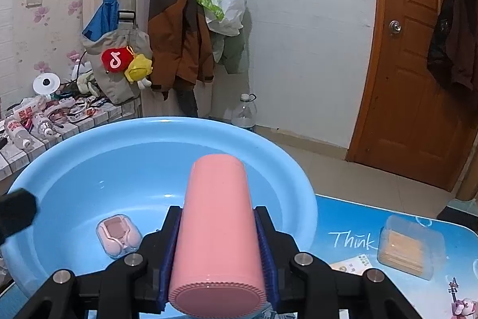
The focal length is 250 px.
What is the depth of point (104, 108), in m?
0.927
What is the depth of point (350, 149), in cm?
140.0
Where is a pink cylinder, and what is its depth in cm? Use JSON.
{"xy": [217, 272], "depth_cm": 7.2}
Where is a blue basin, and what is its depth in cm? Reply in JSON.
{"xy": [130, 167], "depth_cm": 28.5}
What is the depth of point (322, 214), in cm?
28.8
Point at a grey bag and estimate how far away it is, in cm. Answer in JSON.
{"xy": [119, 90], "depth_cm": 91.5}
